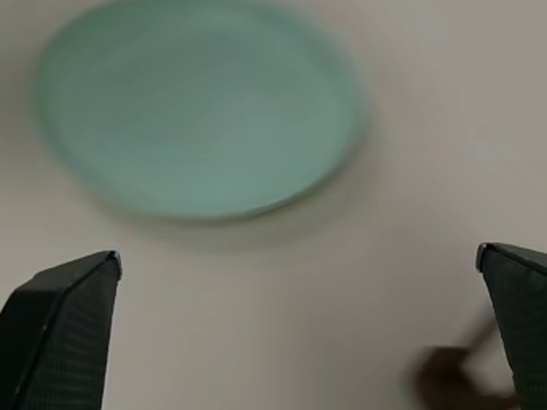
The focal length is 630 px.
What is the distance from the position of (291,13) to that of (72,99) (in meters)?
0.145

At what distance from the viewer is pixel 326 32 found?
0.419m

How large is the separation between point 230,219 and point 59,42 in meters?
0.156

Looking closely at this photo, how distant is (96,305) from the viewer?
0.091m

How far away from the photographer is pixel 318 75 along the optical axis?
1.244 feet

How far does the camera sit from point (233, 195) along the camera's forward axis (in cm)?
32.2

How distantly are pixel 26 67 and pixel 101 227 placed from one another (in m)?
0.127

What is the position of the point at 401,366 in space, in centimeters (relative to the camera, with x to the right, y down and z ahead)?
(5.6, 7.1, 28.0)

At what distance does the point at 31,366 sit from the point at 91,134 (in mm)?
287

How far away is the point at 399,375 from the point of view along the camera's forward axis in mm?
278

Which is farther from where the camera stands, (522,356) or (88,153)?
(88,153)

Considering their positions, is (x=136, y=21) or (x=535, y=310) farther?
(x=136, y=21)

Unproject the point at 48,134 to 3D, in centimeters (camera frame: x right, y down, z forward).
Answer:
(-12.2, -3.8, 33.4)

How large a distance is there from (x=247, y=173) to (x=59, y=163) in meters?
0.099

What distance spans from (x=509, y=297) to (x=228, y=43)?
0.320 m

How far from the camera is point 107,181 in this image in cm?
31.9

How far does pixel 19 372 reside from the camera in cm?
6.5

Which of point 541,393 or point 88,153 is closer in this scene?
point 541,393

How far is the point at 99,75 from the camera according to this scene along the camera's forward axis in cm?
36.4

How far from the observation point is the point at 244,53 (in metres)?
0.387

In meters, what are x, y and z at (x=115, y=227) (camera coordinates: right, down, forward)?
(-0.078, 0.011, 0.306)
